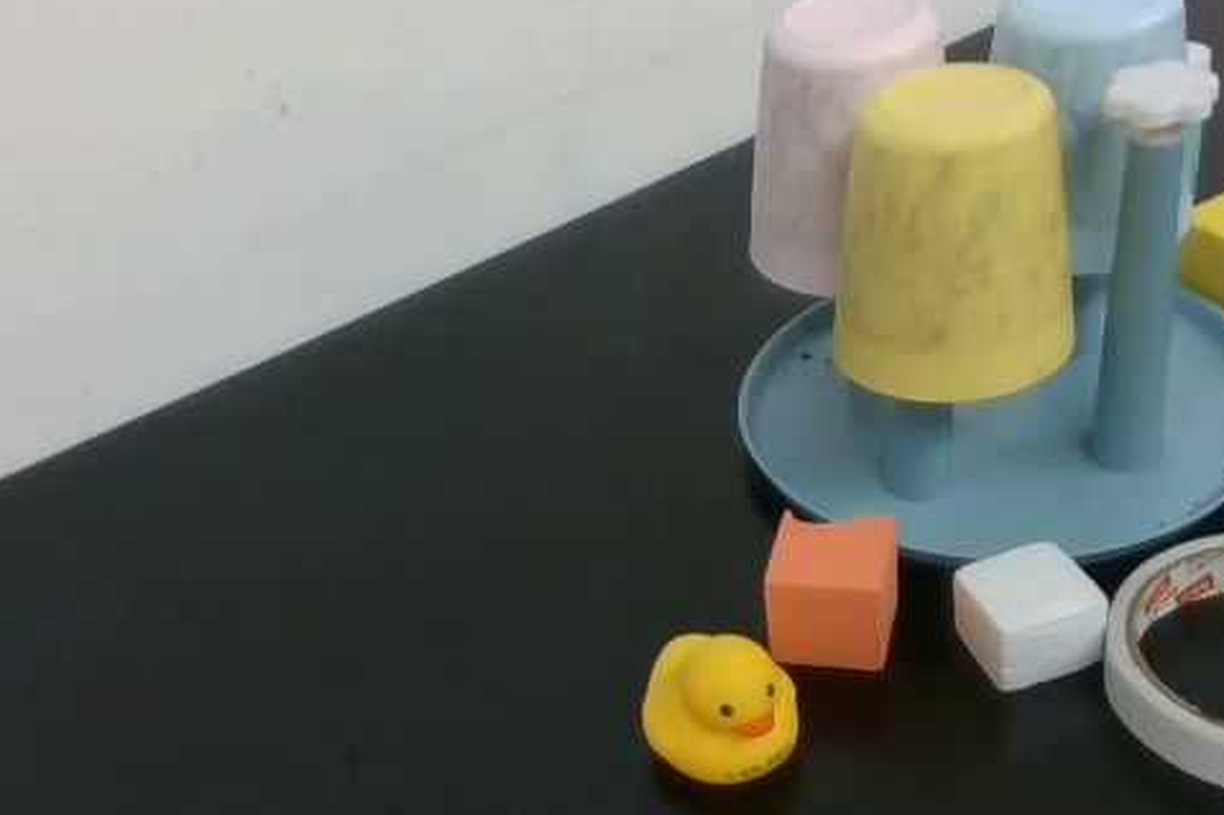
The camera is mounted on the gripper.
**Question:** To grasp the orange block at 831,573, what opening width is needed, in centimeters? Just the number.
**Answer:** 3.9

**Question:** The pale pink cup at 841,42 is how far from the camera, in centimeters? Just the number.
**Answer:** 47.3

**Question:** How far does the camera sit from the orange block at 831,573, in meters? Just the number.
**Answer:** 0.472

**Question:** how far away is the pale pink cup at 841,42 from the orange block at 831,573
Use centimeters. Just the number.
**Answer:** 16.2

